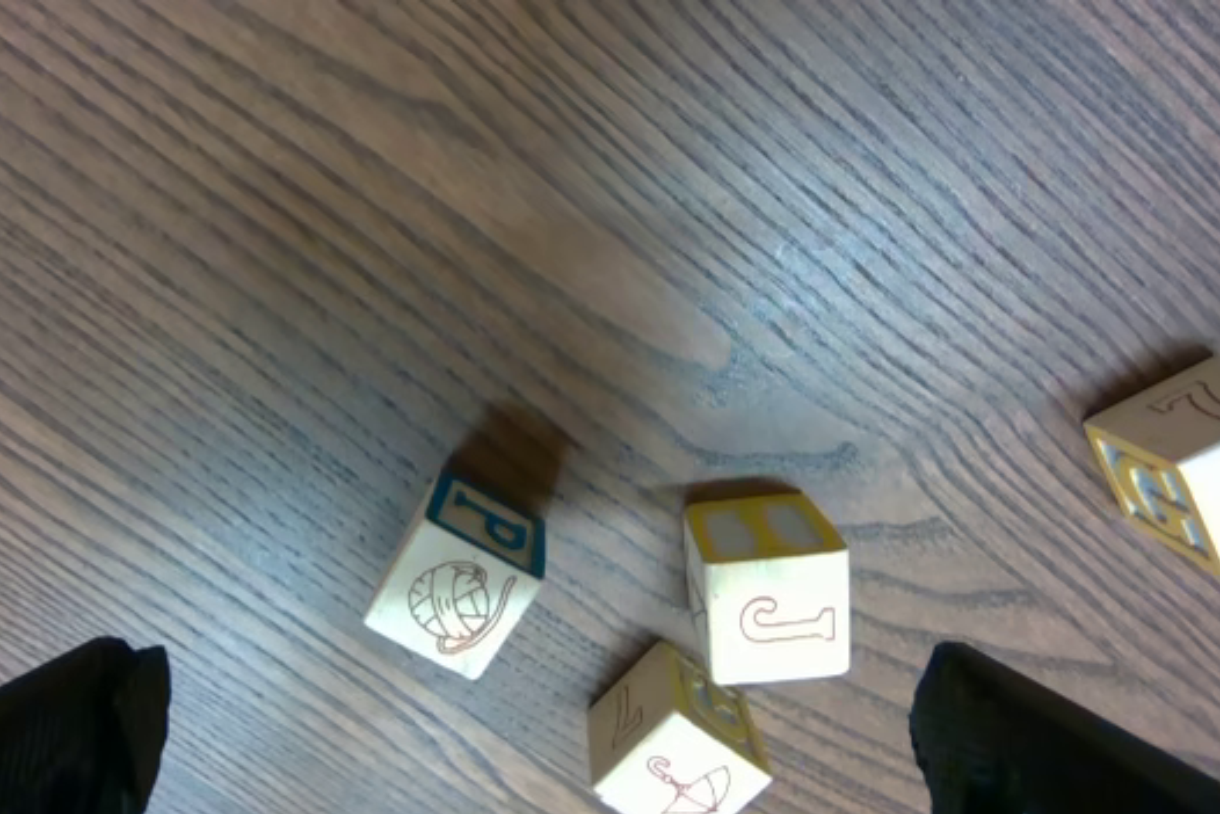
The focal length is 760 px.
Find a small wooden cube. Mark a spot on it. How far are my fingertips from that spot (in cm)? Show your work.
Where the fingertips would meet: at (503, 686), depth ≈ 9.5 cm
Small wooden cube: at (768, 553), depth ≈ 15.8 cm
Ahead = object depth - fingertip depth = 15.8 - 9.5 = 6.3 cm
Right of the fingertips ≈ 5.5 cm
Down from the fingertips ≈ -0.6 cm
Distance = √(ahead² + right² + down²) = √(6.3² + 5.5² + (-0.6)²) = 8.4 cm
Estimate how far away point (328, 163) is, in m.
0.167
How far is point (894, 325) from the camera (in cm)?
16.9
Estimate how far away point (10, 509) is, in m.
0.197
